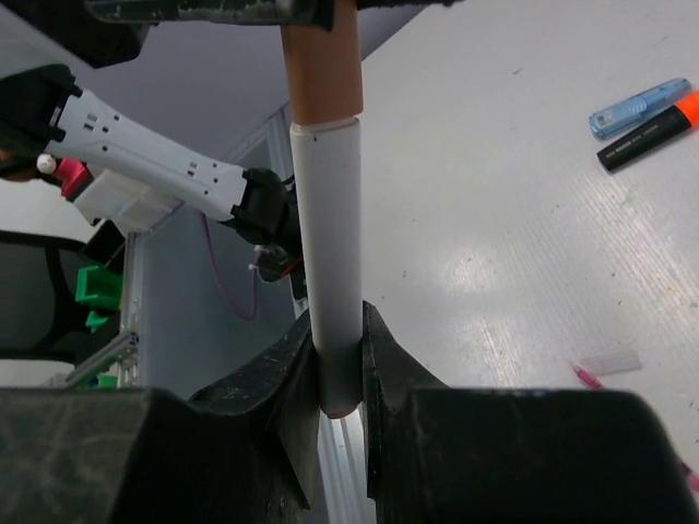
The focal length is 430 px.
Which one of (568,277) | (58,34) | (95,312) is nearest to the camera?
(58,34)

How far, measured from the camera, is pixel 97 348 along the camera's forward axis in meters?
1.12

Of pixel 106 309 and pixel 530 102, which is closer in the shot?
pixel 530 102

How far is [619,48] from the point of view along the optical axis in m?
0.45

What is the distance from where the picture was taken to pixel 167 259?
0.90m

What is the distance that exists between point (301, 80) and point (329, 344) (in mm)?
64

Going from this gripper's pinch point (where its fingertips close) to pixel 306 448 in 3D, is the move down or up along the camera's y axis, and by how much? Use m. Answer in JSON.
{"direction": "down", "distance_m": 0.024}

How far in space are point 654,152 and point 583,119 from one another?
81 millimetres

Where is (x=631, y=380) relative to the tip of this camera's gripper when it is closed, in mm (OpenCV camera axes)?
(235, 83, 207)

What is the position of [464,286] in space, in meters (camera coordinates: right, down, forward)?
(0.119, 0.030, 0.476)

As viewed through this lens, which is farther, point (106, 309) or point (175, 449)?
point (106, 309)

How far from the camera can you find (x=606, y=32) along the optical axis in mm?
464

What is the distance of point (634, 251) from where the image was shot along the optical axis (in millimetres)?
385

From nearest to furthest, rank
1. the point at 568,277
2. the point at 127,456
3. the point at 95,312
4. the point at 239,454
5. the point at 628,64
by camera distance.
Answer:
1. the point at 127,456
2. the point at 239,454
3. the point at 568,277
4. the point at 628,64
5. the point at 95,312

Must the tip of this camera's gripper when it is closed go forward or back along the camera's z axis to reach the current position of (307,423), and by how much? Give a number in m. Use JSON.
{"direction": "back", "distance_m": 0.050}

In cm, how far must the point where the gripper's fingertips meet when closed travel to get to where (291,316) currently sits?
48.7

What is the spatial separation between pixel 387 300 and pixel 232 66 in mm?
482

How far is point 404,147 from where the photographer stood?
0.59 metres

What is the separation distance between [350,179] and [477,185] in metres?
0.45

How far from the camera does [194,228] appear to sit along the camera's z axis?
2.854 ft

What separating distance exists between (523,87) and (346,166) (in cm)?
50.4

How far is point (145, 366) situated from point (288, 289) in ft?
1.28

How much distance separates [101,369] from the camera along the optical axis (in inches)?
36.09

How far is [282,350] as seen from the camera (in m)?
0.10

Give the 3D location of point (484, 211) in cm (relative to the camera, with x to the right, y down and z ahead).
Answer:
(14.4, -5.5, 48.8)

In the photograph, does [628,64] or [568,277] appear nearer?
[568,277]

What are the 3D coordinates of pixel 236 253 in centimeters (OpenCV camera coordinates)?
(-21.2, -1.0, 75.2)
